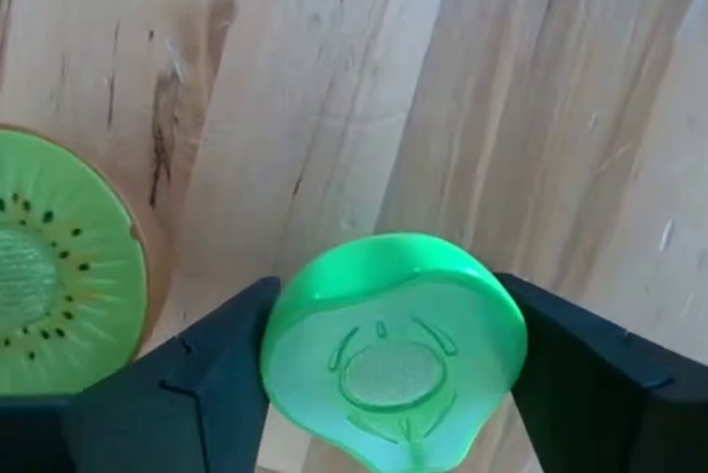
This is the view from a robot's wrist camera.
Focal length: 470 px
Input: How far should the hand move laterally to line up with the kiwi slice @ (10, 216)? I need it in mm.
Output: Left by 65 mm
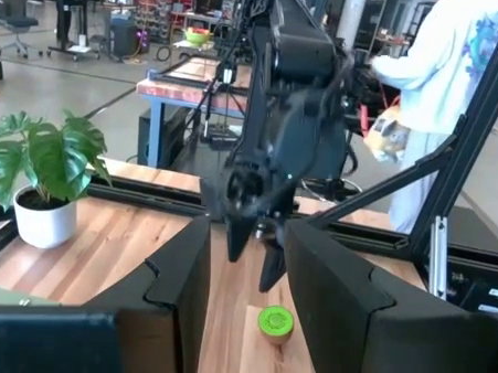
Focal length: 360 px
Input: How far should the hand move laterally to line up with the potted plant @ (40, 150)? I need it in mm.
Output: Left by 247 mm
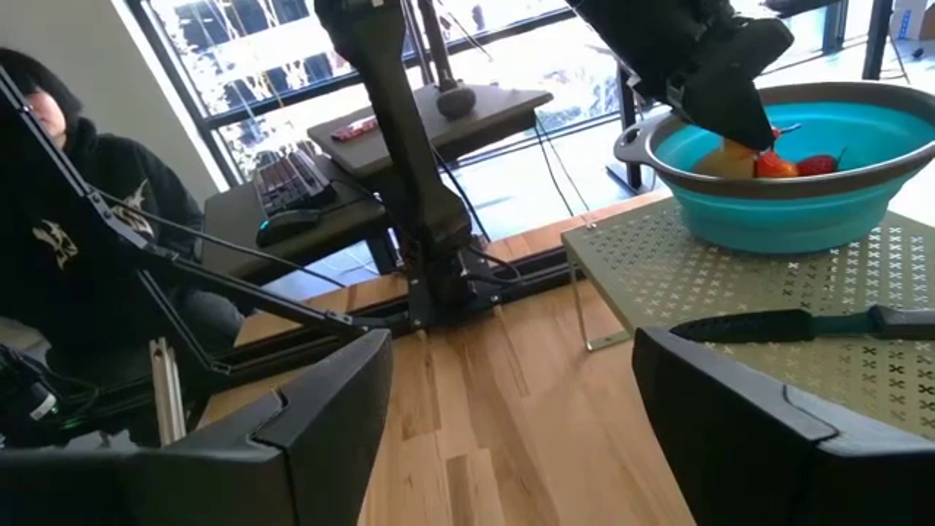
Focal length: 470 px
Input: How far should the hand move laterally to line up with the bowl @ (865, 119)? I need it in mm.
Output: Right by 302 mm
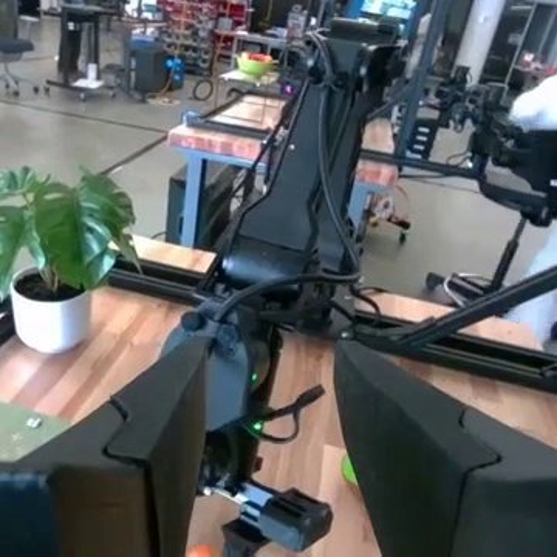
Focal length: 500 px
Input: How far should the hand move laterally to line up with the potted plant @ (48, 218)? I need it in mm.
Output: Left by 188 mm
